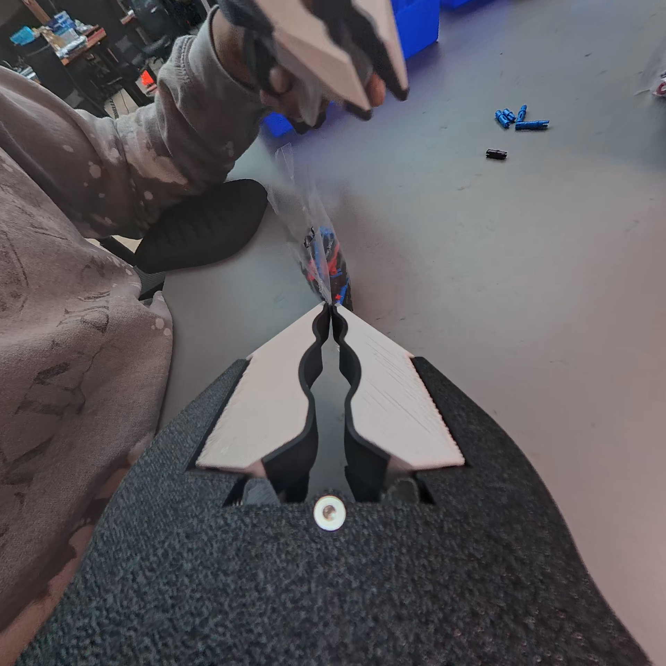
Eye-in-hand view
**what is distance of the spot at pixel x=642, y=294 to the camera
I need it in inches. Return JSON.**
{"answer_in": 5.9}

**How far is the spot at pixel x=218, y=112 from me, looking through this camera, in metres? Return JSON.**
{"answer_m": 0.274}

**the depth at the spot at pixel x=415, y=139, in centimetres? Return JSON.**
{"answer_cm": 29.2}

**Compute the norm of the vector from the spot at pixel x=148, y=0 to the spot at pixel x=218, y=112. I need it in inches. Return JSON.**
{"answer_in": 216.4}

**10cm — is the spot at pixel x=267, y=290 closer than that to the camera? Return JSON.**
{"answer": false}

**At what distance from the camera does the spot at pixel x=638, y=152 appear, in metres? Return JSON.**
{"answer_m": 0.193}

